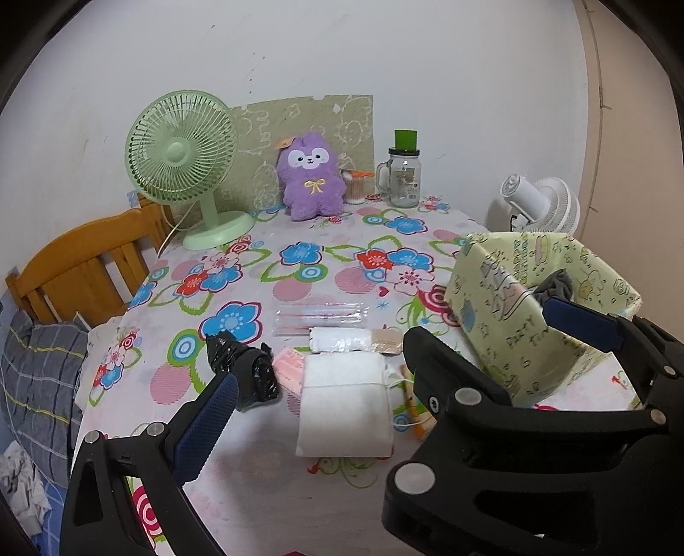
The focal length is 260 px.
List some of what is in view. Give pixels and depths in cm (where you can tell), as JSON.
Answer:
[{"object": "swab tub", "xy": [354, 188], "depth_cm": 58.8}, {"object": "glass jar", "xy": [404, 175]}, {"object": "white-and-tan packet", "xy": [354, 339], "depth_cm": 24.9}, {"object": "wooden chair", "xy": [86, 265]}, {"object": "white soft pouch", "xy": [342, 410], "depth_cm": 18.1}, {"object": "pink packet", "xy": [288, 364], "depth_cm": 24.1}]

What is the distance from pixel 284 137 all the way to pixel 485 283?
22.62 inches

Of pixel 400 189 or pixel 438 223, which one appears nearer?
pixel 438 223

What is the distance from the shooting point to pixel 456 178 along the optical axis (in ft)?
2.322

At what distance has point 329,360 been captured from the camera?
212 millimetres

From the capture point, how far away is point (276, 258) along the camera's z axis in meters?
0.420

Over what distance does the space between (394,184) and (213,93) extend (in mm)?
497

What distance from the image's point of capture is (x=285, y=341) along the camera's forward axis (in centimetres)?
27.6

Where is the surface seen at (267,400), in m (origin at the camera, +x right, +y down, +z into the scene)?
(-0.063, 0.083, 0.198)

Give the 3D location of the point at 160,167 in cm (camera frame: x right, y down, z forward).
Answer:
(-30.9, -22.0, 31.8)

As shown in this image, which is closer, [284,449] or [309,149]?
[284,449]

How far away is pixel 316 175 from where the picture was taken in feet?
1.679

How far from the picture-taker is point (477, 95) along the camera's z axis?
0.543 metres

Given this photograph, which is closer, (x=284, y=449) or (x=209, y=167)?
(x=284, y=449)

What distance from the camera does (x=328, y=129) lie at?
55.7cm

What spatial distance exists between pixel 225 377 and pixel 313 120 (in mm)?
639

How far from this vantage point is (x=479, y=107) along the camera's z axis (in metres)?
0.567
